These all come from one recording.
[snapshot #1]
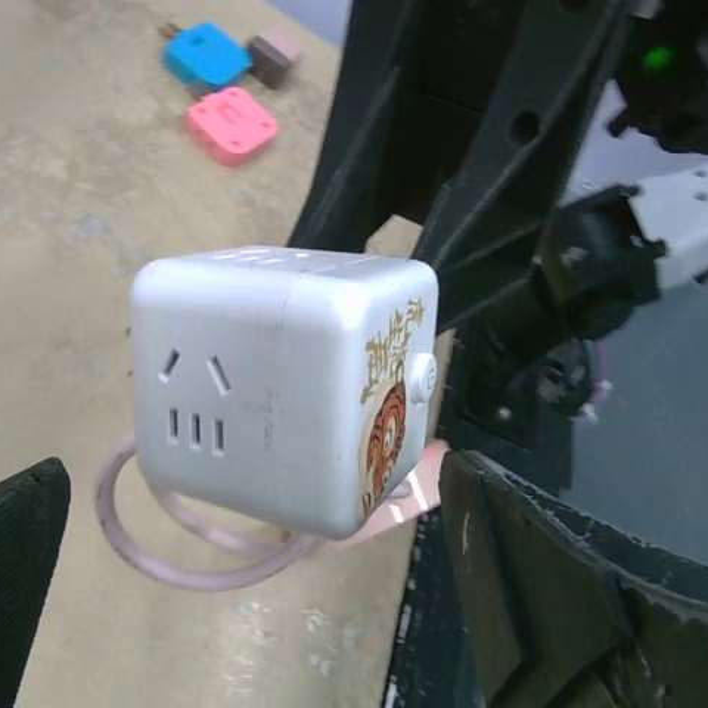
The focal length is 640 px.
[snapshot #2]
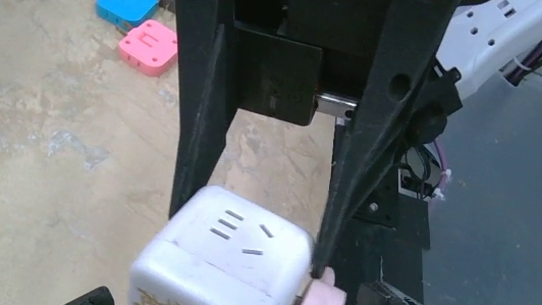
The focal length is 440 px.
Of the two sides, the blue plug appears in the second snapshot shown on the left.
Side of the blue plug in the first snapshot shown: left.
